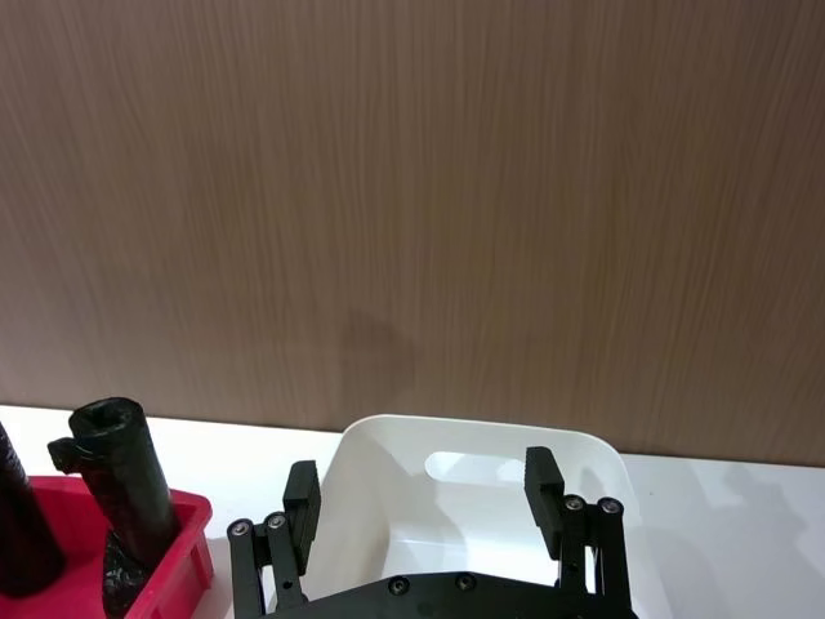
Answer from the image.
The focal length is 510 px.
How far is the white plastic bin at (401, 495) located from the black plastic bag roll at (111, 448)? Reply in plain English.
About 0.216 m, straight-line.
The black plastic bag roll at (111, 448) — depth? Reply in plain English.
It's about 0.298 m away.
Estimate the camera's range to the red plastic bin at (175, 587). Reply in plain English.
It's about 0.342 m away.
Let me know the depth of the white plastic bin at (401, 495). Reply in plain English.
It's roughly 0.413 m from the lens.
